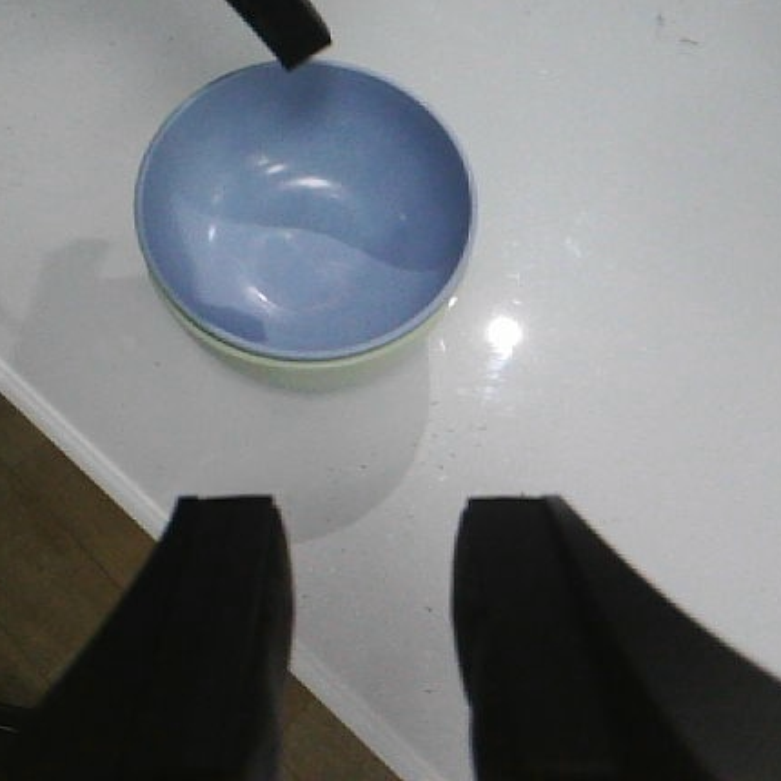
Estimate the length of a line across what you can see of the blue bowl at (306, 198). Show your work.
Real size ~ 13.3 cm
Edges: (137, 211), (473, 211)
Apparent size = 473 - 137 = 336 px
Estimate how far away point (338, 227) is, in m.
0.410
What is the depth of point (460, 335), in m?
0.406
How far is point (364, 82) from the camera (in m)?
0.378
